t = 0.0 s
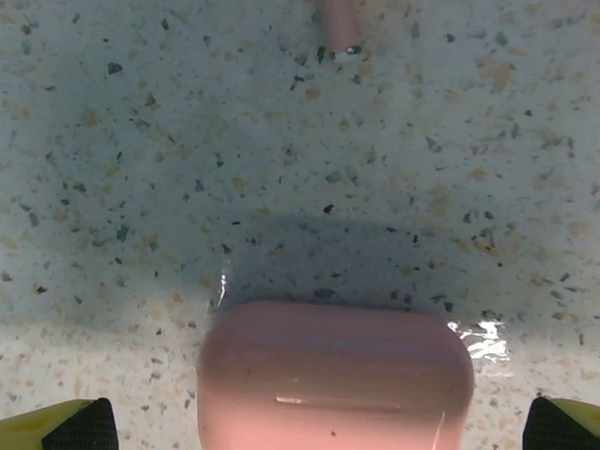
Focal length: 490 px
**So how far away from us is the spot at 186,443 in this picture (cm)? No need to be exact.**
12 centimetres

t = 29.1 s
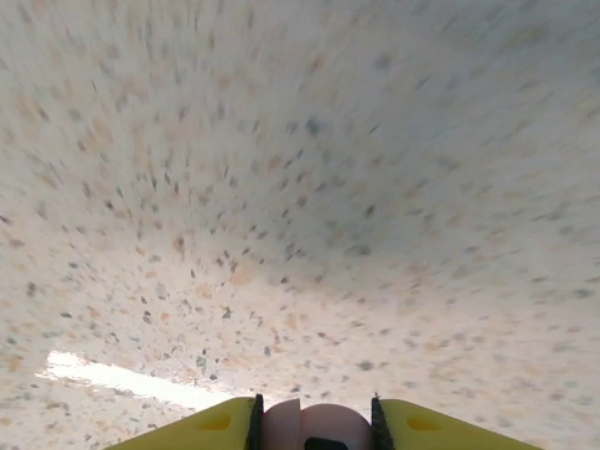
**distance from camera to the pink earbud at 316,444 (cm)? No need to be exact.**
8 centimetres

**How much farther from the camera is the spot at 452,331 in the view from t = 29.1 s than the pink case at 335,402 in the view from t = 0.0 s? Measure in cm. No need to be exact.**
5 centimetres

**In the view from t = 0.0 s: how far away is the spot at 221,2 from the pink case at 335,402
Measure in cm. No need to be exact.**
8 centimetres

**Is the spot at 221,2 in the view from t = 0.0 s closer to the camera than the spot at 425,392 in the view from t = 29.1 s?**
yes

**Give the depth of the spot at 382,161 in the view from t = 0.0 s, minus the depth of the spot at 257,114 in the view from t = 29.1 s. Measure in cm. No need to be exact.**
-4 centimetres

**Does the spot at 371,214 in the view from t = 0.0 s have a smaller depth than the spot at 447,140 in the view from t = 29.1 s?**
yes

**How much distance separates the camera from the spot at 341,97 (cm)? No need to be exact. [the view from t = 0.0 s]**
10 centimetres

